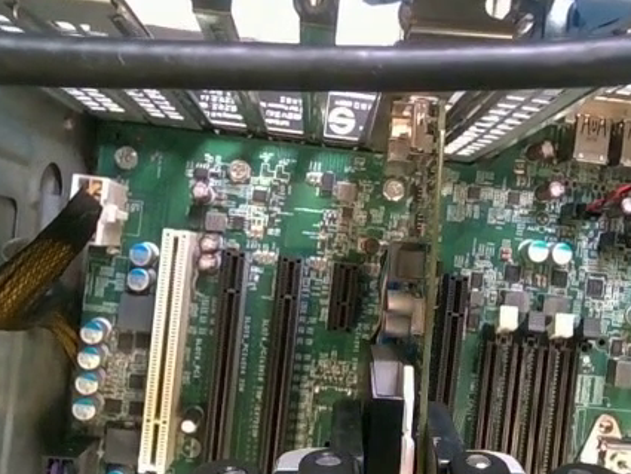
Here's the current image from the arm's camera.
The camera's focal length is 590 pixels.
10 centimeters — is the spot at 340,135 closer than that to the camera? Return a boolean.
False
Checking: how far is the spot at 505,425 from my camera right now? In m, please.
0.214 meters.
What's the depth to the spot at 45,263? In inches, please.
6.0 inches.
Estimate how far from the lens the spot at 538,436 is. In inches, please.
8.4 inches.
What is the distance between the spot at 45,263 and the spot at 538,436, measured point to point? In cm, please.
18.0 centimeters.
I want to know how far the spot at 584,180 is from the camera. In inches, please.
8.7 inches.
